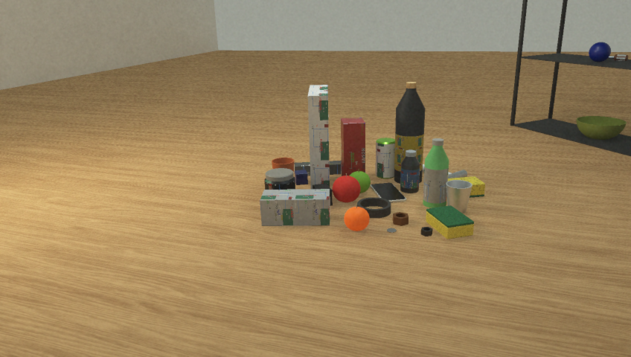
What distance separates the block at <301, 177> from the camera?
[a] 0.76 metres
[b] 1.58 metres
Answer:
b
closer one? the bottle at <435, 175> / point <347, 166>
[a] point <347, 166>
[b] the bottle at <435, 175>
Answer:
b
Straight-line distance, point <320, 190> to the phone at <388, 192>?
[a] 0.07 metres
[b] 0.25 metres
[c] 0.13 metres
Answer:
b
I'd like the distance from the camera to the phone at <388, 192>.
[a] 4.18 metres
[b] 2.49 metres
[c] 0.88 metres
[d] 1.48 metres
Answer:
d
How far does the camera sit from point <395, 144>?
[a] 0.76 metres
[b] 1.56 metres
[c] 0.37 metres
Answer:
b
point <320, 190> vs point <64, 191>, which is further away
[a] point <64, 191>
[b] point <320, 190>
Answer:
a
